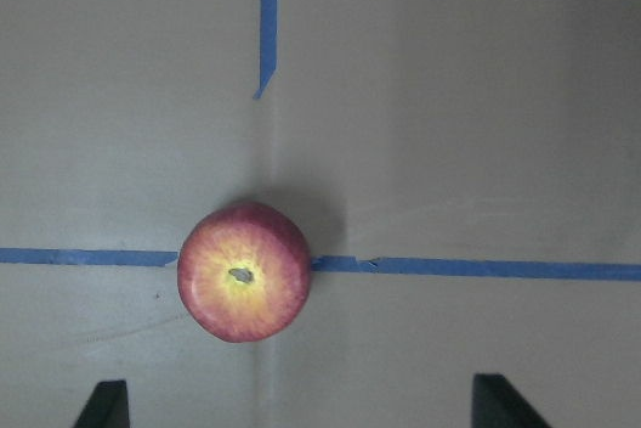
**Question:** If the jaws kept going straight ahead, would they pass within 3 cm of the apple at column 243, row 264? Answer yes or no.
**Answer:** Yes

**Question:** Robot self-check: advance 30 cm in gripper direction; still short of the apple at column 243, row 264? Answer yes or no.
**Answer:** No

